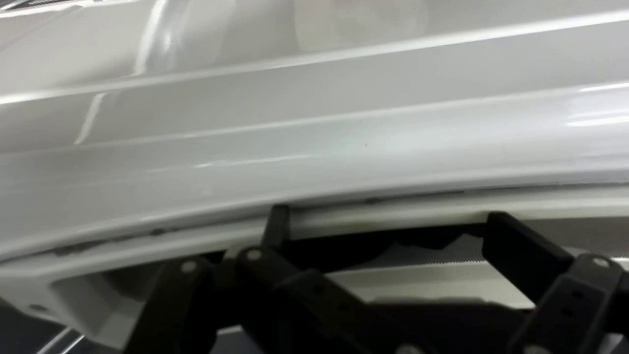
The spot at pixel (69, 75) sits 0.240 m from the camera.
The spot at pixel (427, 92) sits 0.162 m from the camera.
The depth of the spot at pixel (427, 123) is 0.154 m.
Seen from the camera, the spot at pixel (415, 257) lies further off than the spot at pixel (226, 178) by about 0.039 m.
For the spot at pixel (612, 295) versus the spot at pixel (176, 209), closer to the camera is the spot at pixel (612, 295).
A string stretched from the spot at pixel (415, 257) to the spot at pixel (427, 123) would measure 0.081 m.
